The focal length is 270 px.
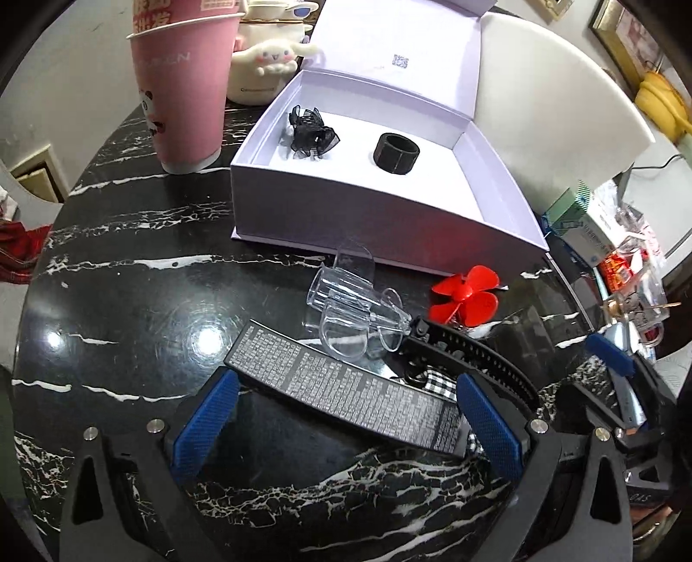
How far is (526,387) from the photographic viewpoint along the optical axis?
123 mm

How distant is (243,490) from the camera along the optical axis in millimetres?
96

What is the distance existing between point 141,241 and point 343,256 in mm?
143

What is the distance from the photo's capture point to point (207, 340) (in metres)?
0.128

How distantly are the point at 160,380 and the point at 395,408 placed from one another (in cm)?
11.9

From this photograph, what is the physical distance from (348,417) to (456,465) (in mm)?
87

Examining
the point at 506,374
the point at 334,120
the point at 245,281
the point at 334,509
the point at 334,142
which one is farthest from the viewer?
the point at 334,120

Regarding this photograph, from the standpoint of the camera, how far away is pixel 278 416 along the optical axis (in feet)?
0.394

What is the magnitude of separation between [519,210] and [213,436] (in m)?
0.263

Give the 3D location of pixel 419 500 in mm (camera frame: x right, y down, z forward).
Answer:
(42, 117, 111)

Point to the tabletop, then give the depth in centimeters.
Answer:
(129,302), 12.3 centimeters

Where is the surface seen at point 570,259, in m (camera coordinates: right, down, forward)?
(0.317, -0.047, 0.270)

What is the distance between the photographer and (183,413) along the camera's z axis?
0.070 metres

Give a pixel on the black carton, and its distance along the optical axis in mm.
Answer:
(346, 391), 106 mm

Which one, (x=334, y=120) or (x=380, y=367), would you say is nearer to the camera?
(x=380, y=367)

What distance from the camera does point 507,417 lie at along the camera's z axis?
0.228ft

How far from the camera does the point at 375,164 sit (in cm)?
23.4

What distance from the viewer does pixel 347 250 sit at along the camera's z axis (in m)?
0.168

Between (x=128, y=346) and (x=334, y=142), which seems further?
(x=334, y=142)

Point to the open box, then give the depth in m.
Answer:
(380,225), 0.150 m
